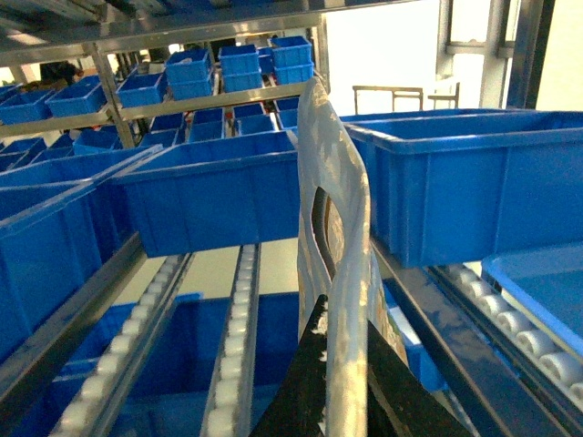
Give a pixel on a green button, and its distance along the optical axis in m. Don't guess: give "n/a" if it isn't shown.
n/a

